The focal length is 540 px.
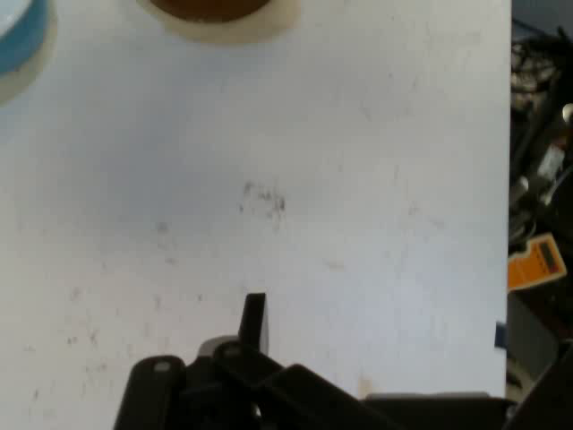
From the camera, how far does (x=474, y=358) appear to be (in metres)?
0.366

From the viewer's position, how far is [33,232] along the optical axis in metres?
0.401

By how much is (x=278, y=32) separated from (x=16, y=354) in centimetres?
31.0

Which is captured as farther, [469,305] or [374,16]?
[374,16]

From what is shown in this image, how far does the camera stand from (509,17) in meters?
0.438

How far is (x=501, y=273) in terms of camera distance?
0.382 metres

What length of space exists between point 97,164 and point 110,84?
68 millimetres

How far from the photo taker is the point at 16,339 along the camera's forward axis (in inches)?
14.96

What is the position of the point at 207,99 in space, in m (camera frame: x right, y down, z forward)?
(-0.063, -0.090, 0.425)

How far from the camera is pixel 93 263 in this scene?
1.290ft

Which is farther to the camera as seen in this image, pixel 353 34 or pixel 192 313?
pixel 353 34

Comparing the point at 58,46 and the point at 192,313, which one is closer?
the point at 192,313

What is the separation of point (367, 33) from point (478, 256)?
196 millimetres

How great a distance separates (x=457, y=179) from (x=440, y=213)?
1.16 inches

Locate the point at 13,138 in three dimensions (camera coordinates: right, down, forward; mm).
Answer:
(-210, -59, 421)

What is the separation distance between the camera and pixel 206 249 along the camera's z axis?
1.290 ft

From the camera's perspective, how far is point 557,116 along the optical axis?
750 mm

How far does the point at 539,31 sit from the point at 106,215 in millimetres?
914

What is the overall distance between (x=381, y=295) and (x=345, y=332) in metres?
0.037

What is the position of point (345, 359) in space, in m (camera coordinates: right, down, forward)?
(0.039, 0.099, 0.369)

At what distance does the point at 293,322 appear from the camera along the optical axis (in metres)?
0.377
